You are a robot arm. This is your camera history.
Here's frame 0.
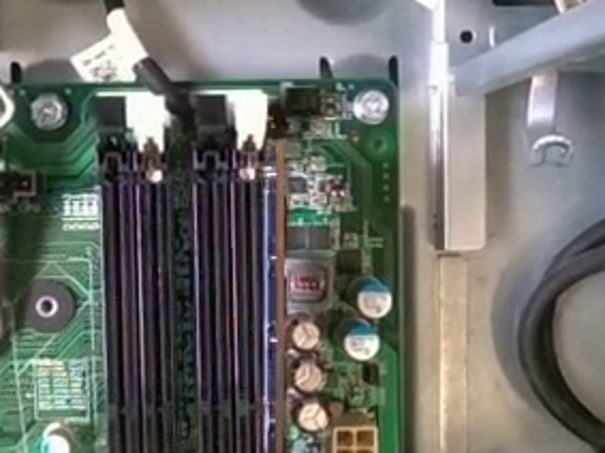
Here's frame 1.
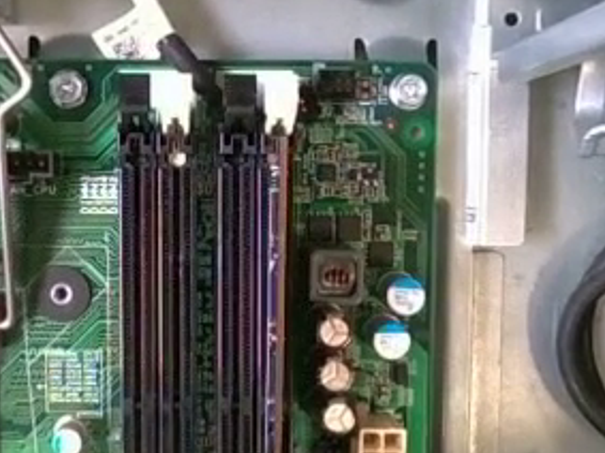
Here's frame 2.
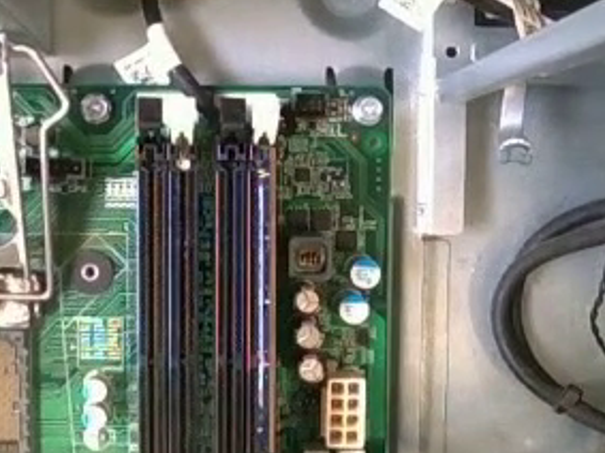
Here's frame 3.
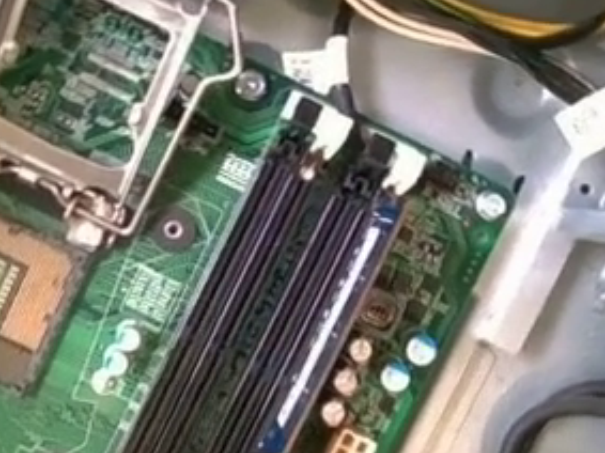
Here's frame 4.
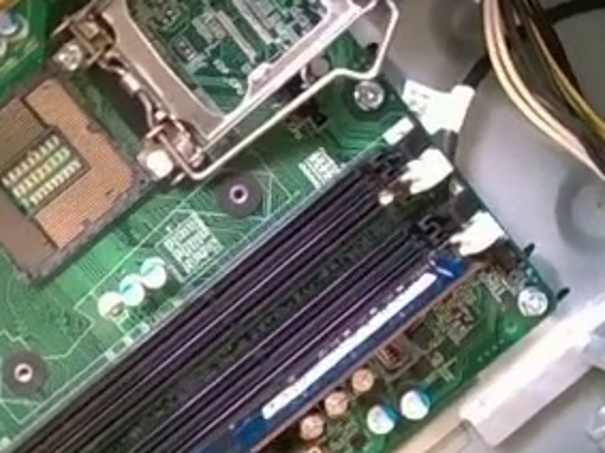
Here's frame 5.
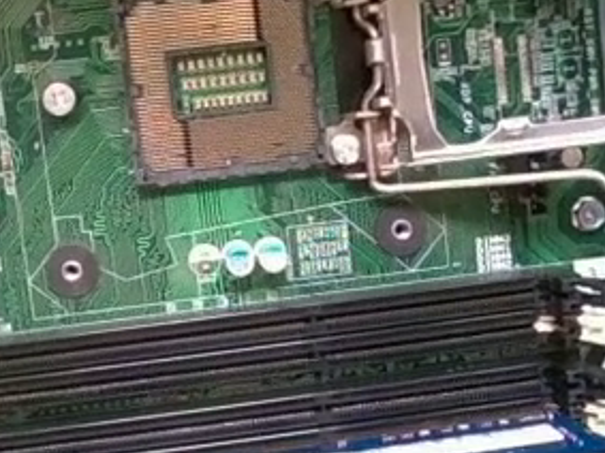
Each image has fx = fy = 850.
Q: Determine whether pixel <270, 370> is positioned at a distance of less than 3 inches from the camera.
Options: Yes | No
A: No
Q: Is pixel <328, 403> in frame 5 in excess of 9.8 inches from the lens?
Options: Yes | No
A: No
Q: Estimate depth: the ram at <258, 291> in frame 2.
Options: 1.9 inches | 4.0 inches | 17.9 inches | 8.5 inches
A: 8.5 inches
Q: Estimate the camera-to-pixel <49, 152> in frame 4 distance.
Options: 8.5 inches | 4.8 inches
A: 8.5 inches
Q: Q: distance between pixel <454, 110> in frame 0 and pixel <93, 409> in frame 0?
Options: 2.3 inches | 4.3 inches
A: 4.3 inches
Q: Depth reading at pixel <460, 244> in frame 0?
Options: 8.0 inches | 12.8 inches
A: 8.0 inches
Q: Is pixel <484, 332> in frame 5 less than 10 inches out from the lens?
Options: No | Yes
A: Yes
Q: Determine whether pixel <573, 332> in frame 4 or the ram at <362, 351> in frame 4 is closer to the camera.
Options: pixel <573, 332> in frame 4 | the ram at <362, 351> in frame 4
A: the ram at <362, 351> in frame 4
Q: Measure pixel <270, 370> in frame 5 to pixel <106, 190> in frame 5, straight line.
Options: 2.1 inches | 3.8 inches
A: 2.1 inches
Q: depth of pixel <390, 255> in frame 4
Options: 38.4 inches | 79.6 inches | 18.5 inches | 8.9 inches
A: 8.9 inches
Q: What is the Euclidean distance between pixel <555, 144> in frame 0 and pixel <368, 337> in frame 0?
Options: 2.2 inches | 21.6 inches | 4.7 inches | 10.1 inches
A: 2.2 inches
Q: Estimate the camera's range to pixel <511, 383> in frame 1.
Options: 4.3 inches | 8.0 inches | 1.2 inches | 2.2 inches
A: 8.0 inches
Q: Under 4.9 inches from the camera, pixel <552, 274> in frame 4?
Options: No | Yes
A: No
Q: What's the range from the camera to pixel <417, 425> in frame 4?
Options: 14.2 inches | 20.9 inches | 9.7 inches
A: 9.7 inches
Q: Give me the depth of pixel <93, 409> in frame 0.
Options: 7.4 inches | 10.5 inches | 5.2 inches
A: 7.4 inches
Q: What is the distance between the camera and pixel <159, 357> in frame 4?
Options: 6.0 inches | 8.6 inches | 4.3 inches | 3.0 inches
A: 8.6 inches
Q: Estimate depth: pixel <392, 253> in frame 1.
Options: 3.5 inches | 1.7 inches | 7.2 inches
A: 7.2 inches
